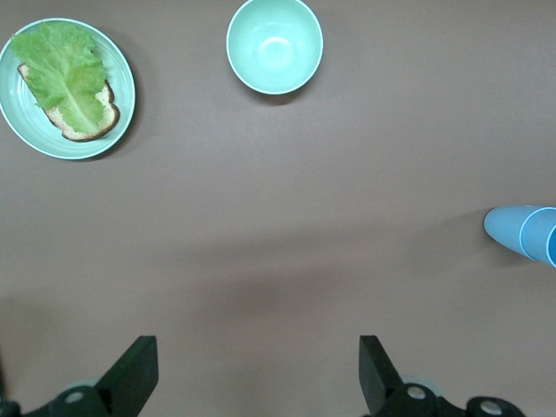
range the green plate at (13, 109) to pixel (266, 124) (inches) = 15.0
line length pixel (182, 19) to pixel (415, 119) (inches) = 15.5
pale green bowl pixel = (274, 44)
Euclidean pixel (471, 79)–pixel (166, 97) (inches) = 19.0
